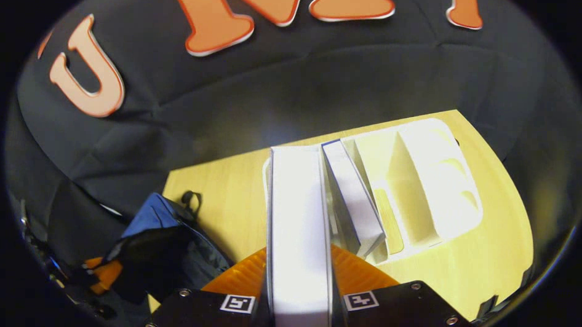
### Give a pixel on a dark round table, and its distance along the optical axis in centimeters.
I don't see a dark round table.

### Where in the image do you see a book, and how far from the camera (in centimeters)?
(298,254), 10.6 cm

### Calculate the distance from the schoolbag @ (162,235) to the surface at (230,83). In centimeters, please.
Approx. 37.4 cm.

